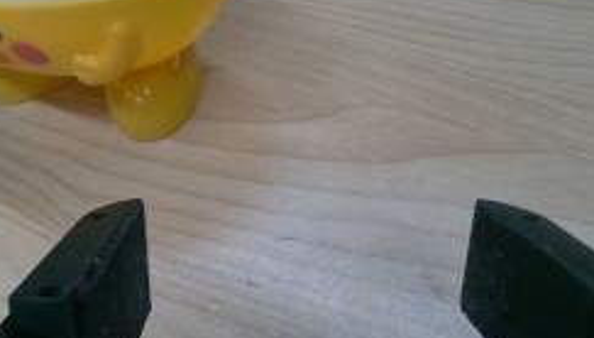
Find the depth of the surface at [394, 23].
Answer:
7.9 inches
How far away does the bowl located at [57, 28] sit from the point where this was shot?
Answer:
5.2 inches
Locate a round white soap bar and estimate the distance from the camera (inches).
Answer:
no round white soap bar in view
